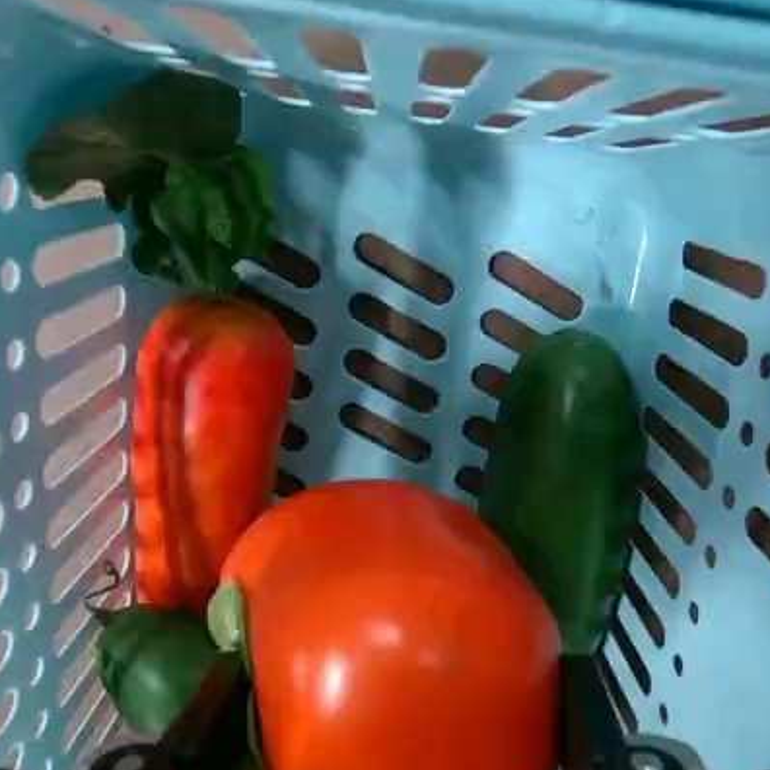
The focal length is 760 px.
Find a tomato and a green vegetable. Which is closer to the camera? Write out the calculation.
Tomato: pixel (403, 644), depth ~ 12.5 cm
Green vegetable: pixel (559, 498), depth ~ 21.9 cm
Comparison: 12.5 < 21.9
Closer to the camera: tomato
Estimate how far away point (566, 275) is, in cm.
23.2
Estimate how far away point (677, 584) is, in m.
0.203
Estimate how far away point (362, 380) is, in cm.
24.2
